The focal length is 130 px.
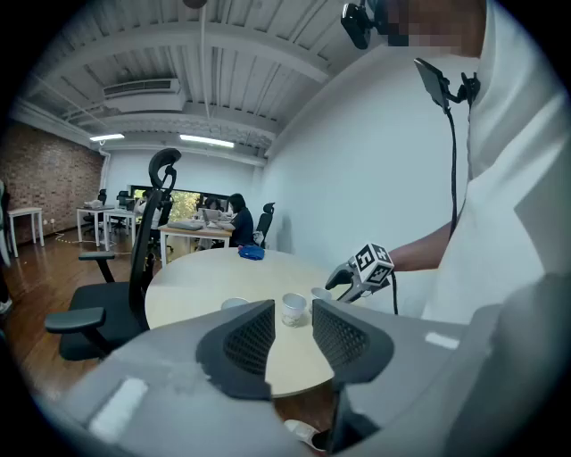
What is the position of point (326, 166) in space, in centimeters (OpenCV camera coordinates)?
(33.6, -56.9, 109.6)

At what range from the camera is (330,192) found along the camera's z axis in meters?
1.051

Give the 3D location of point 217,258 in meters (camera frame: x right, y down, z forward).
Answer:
(-0.422, 0.162, 0.734)

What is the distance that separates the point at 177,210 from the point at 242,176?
1775 mm

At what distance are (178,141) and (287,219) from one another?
10.199 ft

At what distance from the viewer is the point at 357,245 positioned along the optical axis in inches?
31.81

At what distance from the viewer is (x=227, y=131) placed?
237.2 centimetres

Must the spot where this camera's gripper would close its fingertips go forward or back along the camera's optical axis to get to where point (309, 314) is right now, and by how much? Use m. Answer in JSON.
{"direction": "forward", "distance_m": 0.309}

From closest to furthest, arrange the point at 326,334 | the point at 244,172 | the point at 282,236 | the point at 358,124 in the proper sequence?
the point at 326,334 → the point at 358,124 → the point at 282,236 → the point at 244,172

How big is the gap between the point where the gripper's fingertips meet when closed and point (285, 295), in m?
0.275

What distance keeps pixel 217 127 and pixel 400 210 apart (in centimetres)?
330.6

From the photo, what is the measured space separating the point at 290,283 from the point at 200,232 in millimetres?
1108

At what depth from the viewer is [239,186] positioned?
3145mm

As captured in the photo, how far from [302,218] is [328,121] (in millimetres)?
1007

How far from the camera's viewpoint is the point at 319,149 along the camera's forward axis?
1.178 meters

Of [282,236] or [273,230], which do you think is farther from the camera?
[273,230]

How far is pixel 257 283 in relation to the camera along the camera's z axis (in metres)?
0.567

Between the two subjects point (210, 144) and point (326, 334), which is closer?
point (326, 334)

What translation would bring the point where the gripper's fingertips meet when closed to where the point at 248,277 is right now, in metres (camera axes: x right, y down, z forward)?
(-0.199, 0.166, 0.497)

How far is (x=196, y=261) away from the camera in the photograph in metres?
0.625

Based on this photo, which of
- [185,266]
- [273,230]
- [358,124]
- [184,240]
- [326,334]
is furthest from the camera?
[184,240]

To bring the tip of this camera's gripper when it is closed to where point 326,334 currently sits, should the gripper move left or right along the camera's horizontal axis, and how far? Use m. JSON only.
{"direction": "right", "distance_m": 0.021}

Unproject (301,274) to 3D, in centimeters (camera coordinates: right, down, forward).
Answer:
(7.0, 24.6, 73.9)

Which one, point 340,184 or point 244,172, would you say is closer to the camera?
point 340,184

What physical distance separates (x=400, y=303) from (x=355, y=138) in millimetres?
1079

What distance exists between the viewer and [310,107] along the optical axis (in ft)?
4.274

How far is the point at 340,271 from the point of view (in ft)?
1.204
